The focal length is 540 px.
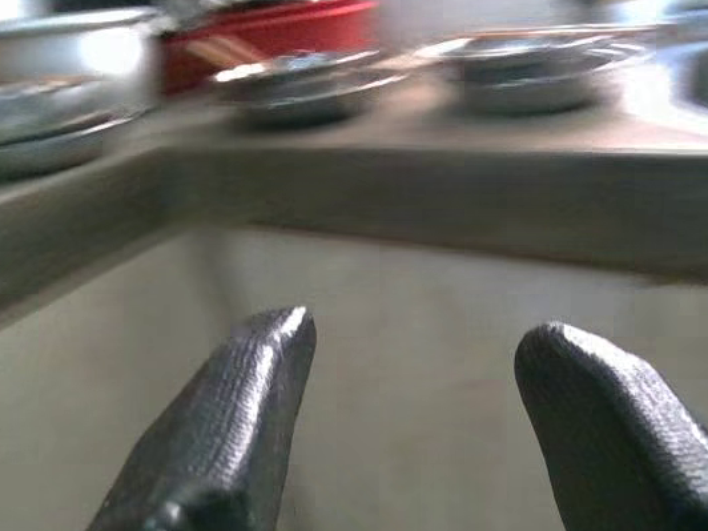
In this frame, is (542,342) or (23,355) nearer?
(542,342)

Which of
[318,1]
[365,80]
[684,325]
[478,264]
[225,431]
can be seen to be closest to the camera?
[225,431]

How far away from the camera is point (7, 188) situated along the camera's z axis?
0.461 m

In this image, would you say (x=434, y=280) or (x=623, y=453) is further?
(x=434, y=280)

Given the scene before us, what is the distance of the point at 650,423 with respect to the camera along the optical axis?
64mm

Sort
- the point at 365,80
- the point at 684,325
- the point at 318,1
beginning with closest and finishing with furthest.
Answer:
the point at 684,325
the point at 365,80
the point at 318,1

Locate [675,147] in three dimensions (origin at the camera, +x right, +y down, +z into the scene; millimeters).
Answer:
(192, -71, 314)

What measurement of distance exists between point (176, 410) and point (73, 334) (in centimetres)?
47.7

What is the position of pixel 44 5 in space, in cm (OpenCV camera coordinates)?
(-53.3, -44.8, 96.7)

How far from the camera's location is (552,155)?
0.346m

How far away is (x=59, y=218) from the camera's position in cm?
46.7

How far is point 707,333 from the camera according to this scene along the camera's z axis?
0.357 m

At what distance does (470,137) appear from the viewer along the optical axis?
40.8cm

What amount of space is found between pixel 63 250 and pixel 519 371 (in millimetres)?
467

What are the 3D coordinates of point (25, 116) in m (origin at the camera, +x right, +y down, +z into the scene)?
(-0.278, -0.126, 0.475)

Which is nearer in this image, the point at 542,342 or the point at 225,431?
the point at 225,431

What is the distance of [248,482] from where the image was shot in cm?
6.0

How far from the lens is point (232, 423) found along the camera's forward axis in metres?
0.064

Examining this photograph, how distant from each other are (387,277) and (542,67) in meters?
0.215

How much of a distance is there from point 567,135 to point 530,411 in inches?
12.79

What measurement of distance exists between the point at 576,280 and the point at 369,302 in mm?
202

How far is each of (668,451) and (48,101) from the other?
21.39 inches

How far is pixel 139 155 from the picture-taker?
0.526 metres
